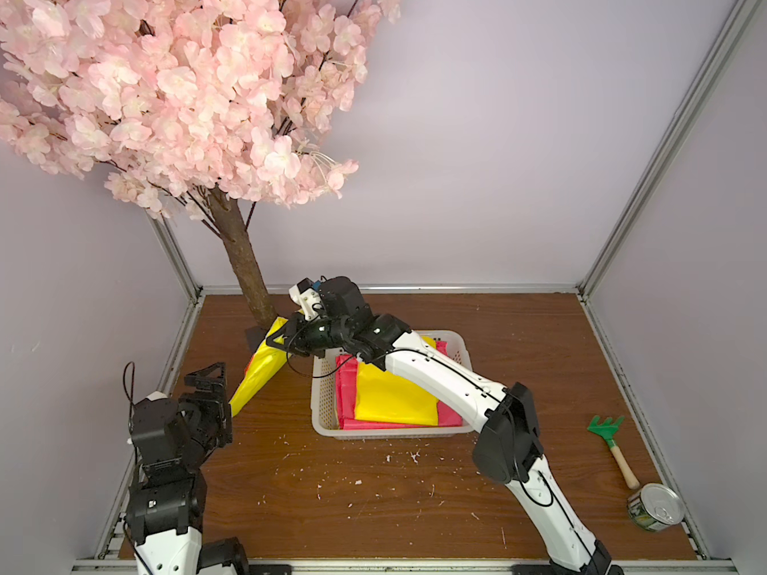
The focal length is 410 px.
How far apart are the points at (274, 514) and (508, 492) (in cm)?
47.3
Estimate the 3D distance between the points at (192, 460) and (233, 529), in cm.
31.7
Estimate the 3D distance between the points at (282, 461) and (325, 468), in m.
0.099
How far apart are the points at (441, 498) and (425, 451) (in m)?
0.102
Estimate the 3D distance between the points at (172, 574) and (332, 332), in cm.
40.8
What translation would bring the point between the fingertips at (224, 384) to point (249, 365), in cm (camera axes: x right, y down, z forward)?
3.1, -2.9, 5.1
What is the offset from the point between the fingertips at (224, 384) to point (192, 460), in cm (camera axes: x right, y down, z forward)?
0.9, 8.4, -16.3
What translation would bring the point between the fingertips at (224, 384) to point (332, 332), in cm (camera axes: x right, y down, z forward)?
19.6, -9.5, -2.1
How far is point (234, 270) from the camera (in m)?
0.895
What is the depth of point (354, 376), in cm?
93.7
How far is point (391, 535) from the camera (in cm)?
81.4
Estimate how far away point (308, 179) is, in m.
0.509
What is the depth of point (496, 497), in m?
0.865
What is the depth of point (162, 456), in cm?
53.0
